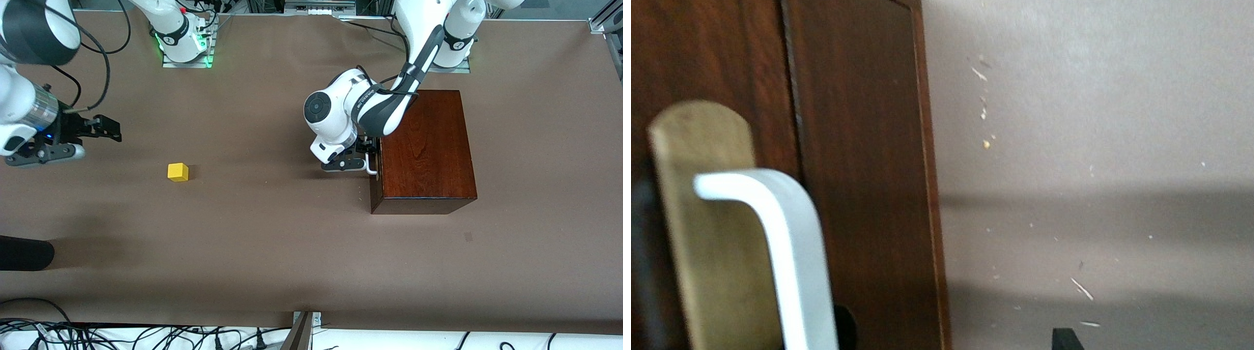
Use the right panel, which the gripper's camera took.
Laterally, the white metal loop handle located at x=788, y=279 lies away from the gripper tips by 3.3 cm to the left.
To bring the fingertips to the drawer located at x=846, y=195, the gripper must move 3.8 cm to the left, 5.8 cm up and 1.5 cm forward.
Aligning the claw with the pale wooden backing plate located at x=711, y=248 in the gripper's frame takes 5.9 cm to the left and 5.0 cm up.
Measured in the wrist cam image, the white metal loop handle located at x=788, y=279's vertical distance from the end effector's aim line is 4.4 cm up.
